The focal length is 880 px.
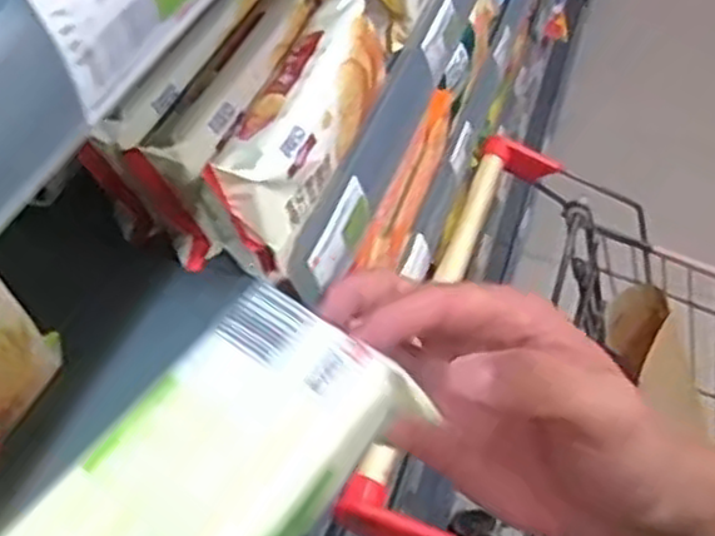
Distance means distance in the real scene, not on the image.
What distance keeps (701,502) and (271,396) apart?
17.4cm

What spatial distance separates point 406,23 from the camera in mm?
624

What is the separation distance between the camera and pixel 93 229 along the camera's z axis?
481 mm

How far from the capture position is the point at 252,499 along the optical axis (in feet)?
0.832

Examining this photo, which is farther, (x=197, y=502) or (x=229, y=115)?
(x=229, y=115)

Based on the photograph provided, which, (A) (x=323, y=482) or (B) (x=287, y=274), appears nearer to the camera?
(A) (x=323, y=482)

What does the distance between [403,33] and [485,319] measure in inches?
14.03

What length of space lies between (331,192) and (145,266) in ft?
0.363

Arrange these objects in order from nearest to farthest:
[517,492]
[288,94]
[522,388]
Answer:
[522,388], [517,492], [288,94]

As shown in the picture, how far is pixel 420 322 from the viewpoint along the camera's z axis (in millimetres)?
317

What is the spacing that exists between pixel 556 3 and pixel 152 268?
5.243 feet

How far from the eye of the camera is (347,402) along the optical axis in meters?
0.275

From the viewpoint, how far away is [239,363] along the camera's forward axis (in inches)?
10.72

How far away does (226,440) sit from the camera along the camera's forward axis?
258mm

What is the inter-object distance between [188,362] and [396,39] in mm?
413

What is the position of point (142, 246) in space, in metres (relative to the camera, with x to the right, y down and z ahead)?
(-0.121, -0.012, 0.484)

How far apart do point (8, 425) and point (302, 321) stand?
0.174 metres

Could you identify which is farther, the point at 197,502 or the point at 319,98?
the point at 319,98

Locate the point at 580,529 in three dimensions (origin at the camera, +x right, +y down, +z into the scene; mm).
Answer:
(84, 99, 345)

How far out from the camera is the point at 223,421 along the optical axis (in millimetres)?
260

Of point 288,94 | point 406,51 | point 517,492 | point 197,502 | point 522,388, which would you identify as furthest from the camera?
point 406,51

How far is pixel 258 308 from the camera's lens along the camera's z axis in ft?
0.940

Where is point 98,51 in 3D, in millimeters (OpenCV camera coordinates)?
(-63, -52, 206)
